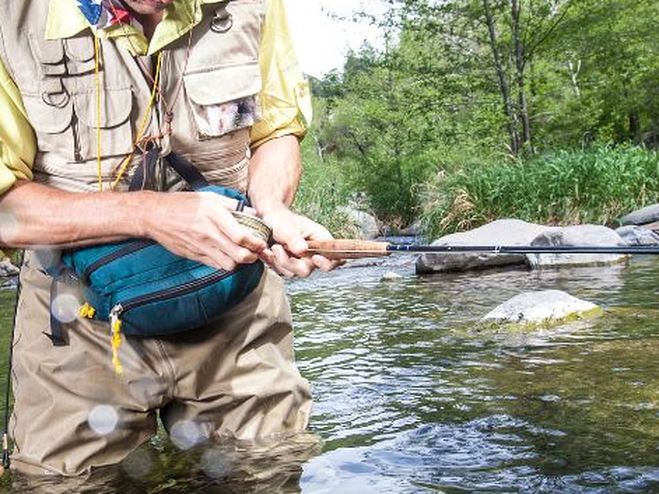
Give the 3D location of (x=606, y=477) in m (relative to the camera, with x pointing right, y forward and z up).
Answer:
(0.88, 2.55, -0.76)

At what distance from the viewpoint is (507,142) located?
1789 cm

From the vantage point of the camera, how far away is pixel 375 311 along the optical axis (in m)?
7.24

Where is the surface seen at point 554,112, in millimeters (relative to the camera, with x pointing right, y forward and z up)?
(5360, 19728, 3254)

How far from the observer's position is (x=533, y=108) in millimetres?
18287

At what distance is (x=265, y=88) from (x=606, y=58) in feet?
62.9

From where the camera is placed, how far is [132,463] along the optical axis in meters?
2.82

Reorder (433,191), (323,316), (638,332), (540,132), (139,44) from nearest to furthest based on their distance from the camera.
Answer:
1. (139,44)
2. (638,332)
3. (323,316)
4. (433,191)
5. (540,132)

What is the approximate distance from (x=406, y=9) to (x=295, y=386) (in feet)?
51.0

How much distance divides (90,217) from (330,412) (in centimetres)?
188

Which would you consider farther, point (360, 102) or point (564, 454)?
point (360, 102)

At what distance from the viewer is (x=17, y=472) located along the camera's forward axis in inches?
96.1

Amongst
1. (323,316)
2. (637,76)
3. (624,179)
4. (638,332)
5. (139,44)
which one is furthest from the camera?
(637,76)

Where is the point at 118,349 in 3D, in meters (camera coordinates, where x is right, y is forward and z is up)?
(-0.69, 2.27, -0.34)

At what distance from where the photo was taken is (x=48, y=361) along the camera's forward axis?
94.1 inches

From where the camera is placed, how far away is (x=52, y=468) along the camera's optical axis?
2400 millimetres

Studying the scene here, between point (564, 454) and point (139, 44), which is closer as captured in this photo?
point (139, 44)

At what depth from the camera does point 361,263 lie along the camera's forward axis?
41.1ft

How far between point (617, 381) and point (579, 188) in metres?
10.4

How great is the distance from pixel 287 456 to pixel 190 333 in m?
0.63

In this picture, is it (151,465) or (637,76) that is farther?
(637,76)

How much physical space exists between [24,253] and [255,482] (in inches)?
45.3

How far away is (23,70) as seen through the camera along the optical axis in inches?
86.3
